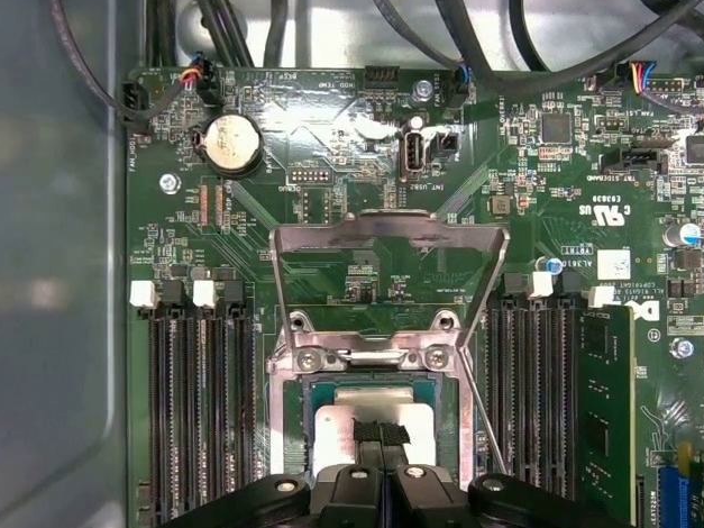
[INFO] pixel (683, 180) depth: 7 in
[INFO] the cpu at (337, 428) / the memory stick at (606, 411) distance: 4 in
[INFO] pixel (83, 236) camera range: 6 in
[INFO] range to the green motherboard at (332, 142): 7 in
